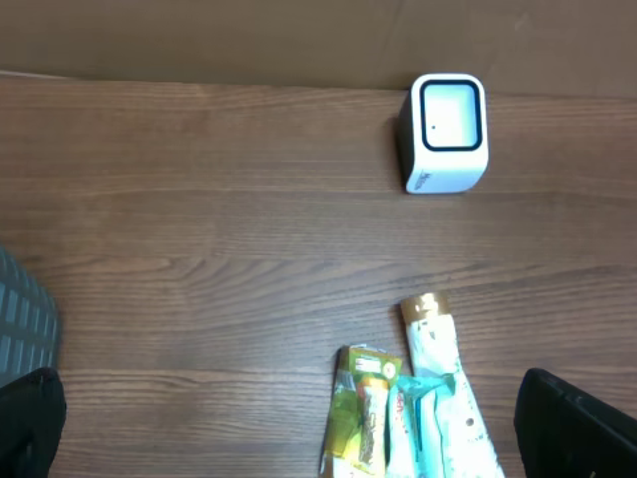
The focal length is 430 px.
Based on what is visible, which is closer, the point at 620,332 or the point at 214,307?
the point at 214,307

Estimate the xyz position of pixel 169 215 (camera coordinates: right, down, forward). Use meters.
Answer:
(-0.179, -0.028, 0.501)

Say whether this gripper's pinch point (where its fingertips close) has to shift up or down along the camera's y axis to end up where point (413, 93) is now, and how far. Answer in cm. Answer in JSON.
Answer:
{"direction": "up", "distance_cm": 20.2}

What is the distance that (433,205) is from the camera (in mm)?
553

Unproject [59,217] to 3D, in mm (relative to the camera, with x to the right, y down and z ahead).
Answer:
(-306, -26, 482)

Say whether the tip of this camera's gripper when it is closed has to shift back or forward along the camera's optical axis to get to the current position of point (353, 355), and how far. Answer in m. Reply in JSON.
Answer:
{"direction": "forward", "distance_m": 0.352}

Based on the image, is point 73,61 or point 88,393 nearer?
point 88,393

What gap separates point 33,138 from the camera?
514 mm

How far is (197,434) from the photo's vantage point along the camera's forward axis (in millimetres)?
420

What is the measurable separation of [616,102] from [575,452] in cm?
74.2

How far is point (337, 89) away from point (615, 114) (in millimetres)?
401

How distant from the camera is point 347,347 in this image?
0.459m

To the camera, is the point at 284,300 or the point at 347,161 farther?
the point at 347,161

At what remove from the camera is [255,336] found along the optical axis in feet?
1.520

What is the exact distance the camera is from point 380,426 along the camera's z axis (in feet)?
1.350

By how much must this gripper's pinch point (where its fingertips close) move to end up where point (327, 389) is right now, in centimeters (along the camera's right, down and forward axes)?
(1.7, 12.4, 35.9)

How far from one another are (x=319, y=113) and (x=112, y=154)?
27.4 cm

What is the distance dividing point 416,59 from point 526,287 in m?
0.319

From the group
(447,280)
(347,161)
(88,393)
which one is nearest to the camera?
(88,393)

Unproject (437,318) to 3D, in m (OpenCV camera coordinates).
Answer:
(0.121, 0.081, 0.454)

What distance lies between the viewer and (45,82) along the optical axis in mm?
546

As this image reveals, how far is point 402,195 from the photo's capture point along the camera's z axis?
0.553m

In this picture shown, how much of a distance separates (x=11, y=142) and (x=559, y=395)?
62.5cm

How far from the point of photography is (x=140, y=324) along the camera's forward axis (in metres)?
0.451

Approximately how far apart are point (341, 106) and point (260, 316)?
1.006 feet

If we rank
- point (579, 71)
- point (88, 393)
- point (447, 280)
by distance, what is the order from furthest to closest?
point (579, 71) > point (447, 280) > point (88, 393)

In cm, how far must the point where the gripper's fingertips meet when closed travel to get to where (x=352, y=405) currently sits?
35.4
